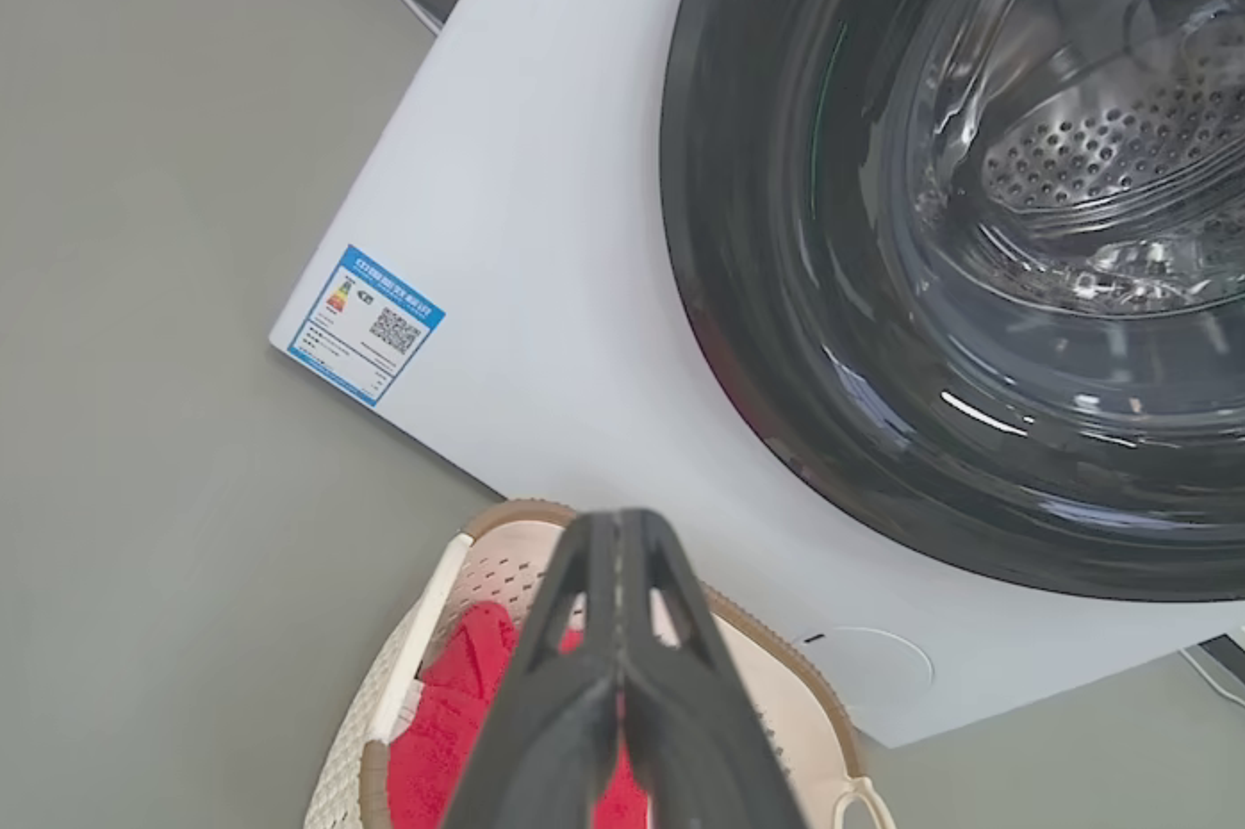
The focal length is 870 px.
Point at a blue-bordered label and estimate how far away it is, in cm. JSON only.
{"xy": [368, 323], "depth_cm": 56.4}
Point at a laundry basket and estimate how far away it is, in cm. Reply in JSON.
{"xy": [494, 555], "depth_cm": 51.2}
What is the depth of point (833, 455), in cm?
49.0
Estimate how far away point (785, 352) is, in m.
0.457
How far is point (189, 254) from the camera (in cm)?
63.2
